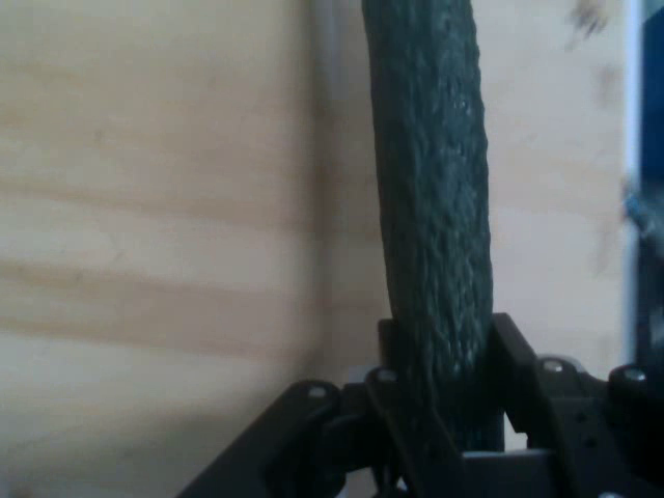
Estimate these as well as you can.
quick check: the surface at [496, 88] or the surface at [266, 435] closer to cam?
surface at [266, 435]
